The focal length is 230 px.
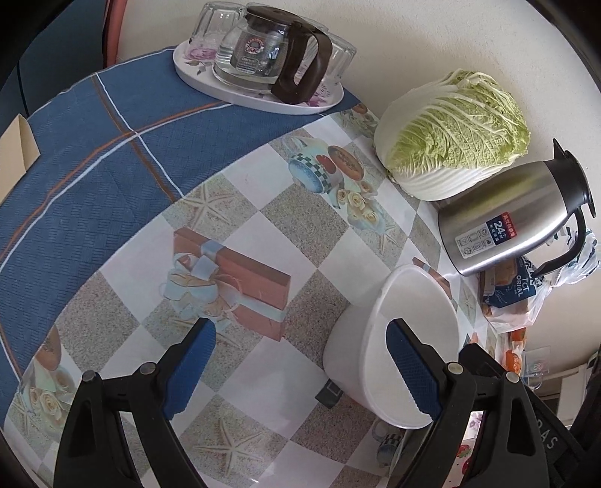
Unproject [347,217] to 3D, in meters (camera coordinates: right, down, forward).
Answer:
(0.046, -0.039, 0.220)

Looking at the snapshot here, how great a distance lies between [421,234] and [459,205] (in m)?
0.095

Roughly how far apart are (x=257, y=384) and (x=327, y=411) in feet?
0.203

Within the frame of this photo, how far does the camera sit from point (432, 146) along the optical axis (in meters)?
0.191

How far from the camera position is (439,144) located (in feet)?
0.609

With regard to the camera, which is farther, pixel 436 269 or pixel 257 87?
pixel 436 269

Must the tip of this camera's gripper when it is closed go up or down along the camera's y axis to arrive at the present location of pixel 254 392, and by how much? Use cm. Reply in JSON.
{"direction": "down", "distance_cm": 5.5}

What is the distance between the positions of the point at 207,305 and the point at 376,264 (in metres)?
0.158

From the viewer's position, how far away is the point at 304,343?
0.530ft

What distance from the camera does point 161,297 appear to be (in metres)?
0.128

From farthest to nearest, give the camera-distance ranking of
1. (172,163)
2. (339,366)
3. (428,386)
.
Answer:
1. (172,163)
2. (339,366)
3. (428,386)

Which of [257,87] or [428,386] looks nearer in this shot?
[428,386]

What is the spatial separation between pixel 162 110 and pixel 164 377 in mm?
238

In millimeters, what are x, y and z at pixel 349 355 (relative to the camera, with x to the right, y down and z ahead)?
(28, 55, 120)

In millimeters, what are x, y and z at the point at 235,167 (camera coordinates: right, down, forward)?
(-55, -77, 182)

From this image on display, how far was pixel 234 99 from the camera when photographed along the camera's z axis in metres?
0.204

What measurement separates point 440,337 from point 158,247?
0.758 ft

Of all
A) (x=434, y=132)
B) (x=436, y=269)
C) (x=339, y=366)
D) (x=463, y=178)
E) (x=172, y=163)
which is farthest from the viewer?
(x=436, y=269)

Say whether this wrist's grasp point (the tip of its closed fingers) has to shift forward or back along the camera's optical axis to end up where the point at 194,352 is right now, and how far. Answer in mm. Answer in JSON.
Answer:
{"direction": "back", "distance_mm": 45}

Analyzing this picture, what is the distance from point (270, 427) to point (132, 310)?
12.2 cm

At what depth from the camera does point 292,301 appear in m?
0.168

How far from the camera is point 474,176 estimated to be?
19.7 centimetres

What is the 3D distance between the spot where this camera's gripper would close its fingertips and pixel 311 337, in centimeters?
4.4

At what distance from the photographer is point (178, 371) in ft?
0.232

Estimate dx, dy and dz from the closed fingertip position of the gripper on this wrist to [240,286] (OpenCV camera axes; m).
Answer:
(-0.041, -0.015, 0.024)

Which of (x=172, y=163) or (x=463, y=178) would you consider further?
(x=463, y=178)

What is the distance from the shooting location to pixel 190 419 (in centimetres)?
10.9
